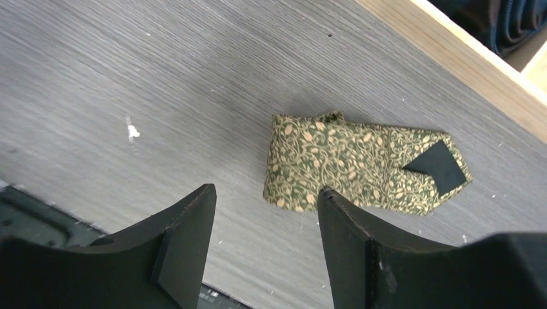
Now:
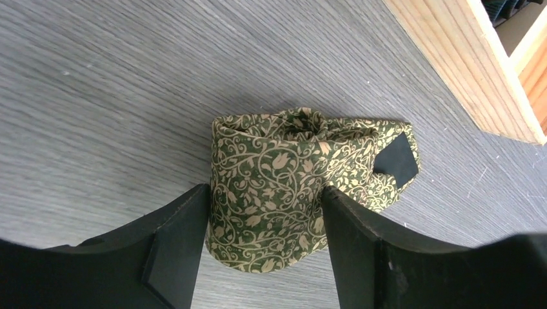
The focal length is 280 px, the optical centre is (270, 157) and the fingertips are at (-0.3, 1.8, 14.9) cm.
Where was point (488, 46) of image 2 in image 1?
[490, 63]
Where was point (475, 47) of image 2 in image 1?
[483, 67]
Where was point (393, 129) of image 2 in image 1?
[428, 137]
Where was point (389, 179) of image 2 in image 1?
[427, 179]
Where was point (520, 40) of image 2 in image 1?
[530, 59]
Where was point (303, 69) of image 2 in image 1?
[346, 89]
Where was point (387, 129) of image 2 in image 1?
[422, 136]
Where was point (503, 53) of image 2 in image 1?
[510, 69]
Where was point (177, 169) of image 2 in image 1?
[260, 149]
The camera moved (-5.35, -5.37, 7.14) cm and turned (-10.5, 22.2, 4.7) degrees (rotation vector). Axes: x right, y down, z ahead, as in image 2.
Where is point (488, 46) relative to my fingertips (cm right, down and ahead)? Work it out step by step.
In image 1: (490, 63)
Lens distortion: small
With the camera's turn undone = (490, 63) rotated by (10.5, -22.2, -4.7) degrees = (351, 14)
Disparity in x = 351 − 488 = -137 px
Pixels from centre = 351 − 270 = 81 px
Depth = (focal length × move right − pixels from centre × move ahead) ÷ disparity = (280 × (-5.35) − 81 × 7.14) ÷ (-137) = (-1498 − 578.34) ÷ (-137) = -2076.34 ÷ (-137) = 15.2 cm
Right of the camera ≈ 12.0 cm
Down from the camera ≈ -6.2 cm
From the fingertips = (right, down, depth) − fingertips = (12.0, -6.2, 15.2) − (-0.3, 1.8, 14.9) = (12.3, -8.0, 0.3) cm
Would the fingertips close on that exact spot? no
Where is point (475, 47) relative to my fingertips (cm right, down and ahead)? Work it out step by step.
In image 1: (483, 67)
Lens distortion: small
With the camera's turn undone = (483, 67) rotated by (10.5, -22.2, -4.7) degrees = (346, 17)
Disparity in x = 346 − 475 = -129 px
Pixels from centre = 346 − 270 = 76 px
Depth = (focal length × move right − pixels from centre × move ahead) ÷ disparity = (280 × (-5.35) − 76 × 7.14) ÷ (-129) = (-1498 − 542.64) ÷ (-129) = -2040.64 ÷ (-129) = 15.8 cm
Right of the camera ≈ 11.7 cm
Down from the camera ≈ -6.3 cm
From the fingertips = (right, down, depth) − fingertips = (11.7, -6.3, 15.8) − (-0.3, 1.8, 14.9) = (12.0, -8.1, 0.9) cm
Would the fingertips close on that exact spot? no
